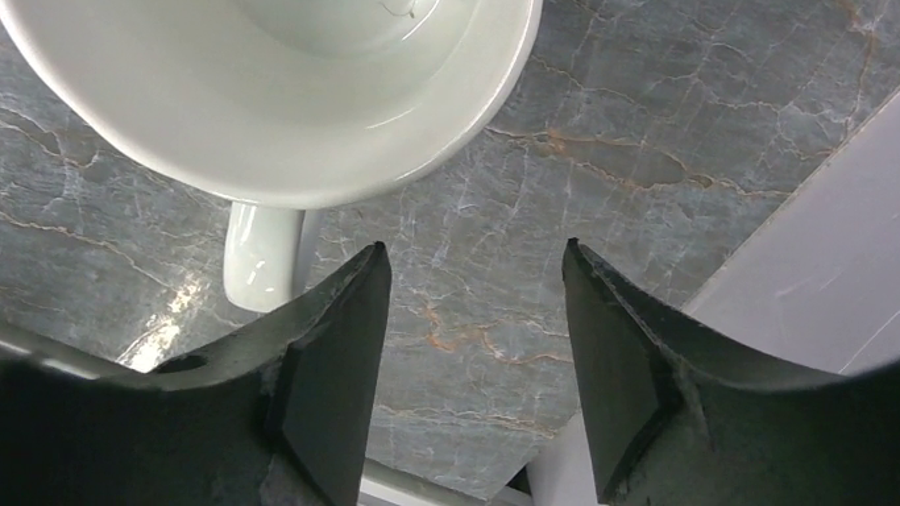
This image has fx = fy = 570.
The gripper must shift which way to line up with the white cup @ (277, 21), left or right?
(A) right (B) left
B
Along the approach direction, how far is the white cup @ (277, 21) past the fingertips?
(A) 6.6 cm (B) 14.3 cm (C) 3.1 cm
A
